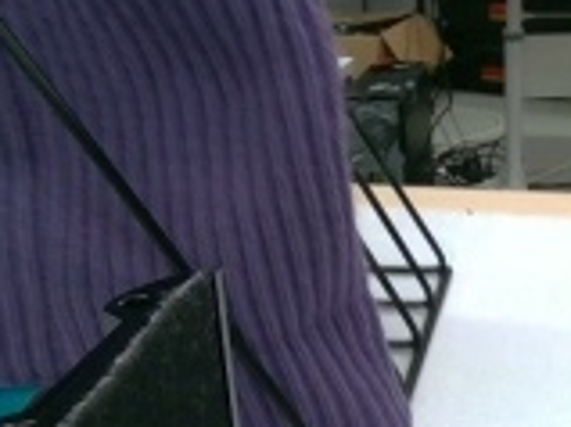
The point at (x=468, y=421) and the point at (x=213, y=26): distance?
Options: 8.9 cm | 15.5 cm
Answer: 15.5 cm
What depth does the camera see the point at (x=468, y=421) at?
Options: 39.8 cm | 60.0 cm | 26.3 cm
Answer: 26.3 cm
Depth ordering question: the point at (x=547, y=134) in front of the point at (x=213, y=26) relative to the camera?
Options: Yes | No
Answer: No
Say the depth of the point at (x=245, y=5).
Options: 20.0 cm | 10.7 cm | 37.7 cm
Answer: 20.0 cm
How far does the point at (x=439, y=170) lie from the point of view of this shot?
Options: 211.3 cm | 364.9 cm | 122.3 cm
Answer: 211.3 cm
